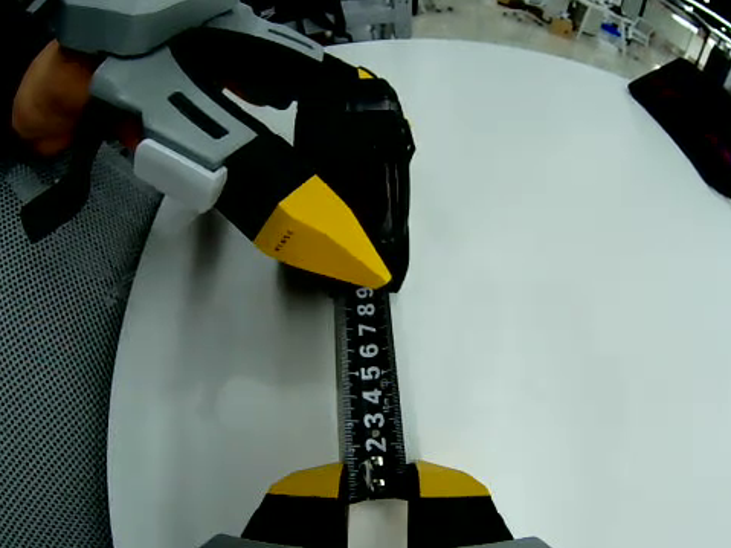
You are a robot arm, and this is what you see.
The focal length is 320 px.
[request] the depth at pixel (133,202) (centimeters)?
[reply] 21.5 cm.
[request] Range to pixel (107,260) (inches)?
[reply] 7.3 in.
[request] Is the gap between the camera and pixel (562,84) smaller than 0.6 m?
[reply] Yes.
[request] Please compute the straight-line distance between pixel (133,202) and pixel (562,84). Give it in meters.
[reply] 0.470 m.
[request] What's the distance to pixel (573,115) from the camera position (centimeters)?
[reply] 25.5 cm.
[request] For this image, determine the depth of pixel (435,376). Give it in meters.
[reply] 0.142 m.
